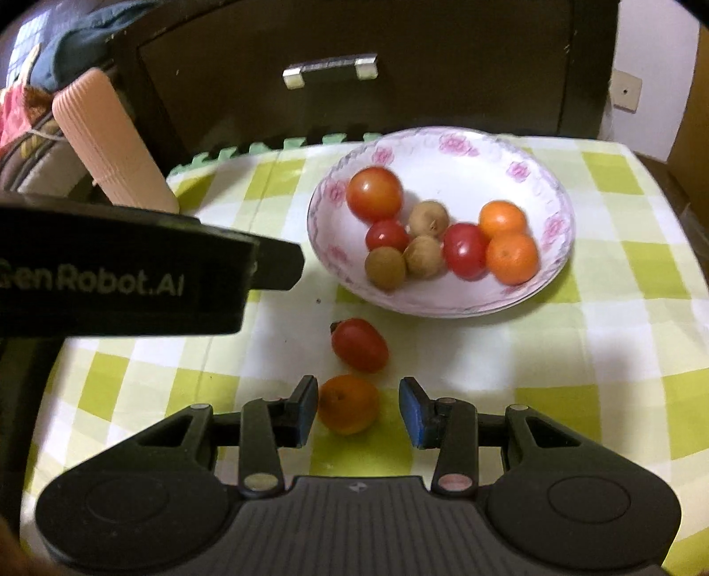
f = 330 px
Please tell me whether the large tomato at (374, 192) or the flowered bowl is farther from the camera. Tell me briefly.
The flowered bowl, it's more distant.
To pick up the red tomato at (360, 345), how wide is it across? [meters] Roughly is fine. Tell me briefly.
It's about 0.03m across.
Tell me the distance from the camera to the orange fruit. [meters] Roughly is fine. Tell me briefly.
The depth is 0.14m.
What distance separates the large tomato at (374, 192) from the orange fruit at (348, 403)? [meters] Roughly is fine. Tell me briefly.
Around 0.14m.
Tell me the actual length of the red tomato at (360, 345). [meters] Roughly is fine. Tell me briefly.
It measures roughly 0.04m.
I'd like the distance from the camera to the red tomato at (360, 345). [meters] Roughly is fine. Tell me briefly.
It's about 0.18m away.
